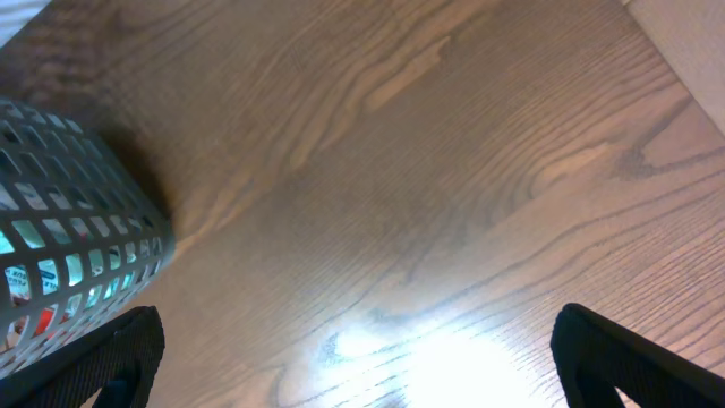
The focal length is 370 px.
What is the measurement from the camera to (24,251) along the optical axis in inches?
9.53

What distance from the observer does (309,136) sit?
42.4cm

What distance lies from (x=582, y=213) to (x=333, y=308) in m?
0.295

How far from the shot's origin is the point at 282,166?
1.409 feet

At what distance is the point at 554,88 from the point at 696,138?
149 mm

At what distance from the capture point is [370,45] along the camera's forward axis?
16.13 inches

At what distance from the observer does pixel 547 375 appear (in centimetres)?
40.4

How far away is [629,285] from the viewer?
0.389 meters

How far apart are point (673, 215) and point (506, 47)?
0.248m

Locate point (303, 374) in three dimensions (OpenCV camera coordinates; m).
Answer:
(-0.067, 0.207, 0.439)

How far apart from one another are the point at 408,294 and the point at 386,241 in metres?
0.064

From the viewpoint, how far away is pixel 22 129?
0.326 m

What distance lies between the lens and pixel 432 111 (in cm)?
40.5

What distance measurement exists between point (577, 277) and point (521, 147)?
5.99 inches

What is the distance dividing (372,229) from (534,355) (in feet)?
0.746

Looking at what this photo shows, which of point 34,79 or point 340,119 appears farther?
point 34,79

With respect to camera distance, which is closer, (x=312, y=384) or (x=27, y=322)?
(x=27, y=322)

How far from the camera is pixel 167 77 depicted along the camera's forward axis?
0.442 meters

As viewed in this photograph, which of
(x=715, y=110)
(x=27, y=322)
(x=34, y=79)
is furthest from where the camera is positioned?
(x=34, y=79)

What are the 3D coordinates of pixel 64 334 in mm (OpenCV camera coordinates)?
(-253, 114, 311)

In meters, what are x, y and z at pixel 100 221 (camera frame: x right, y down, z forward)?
(-0.235, 0.018, 0.331)

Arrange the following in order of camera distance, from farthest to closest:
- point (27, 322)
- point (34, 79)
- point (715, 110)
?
point (34, 79), point (715, 110), point (27, 322)

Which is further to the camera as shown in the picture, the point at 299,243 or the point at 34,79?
the point at 34,79
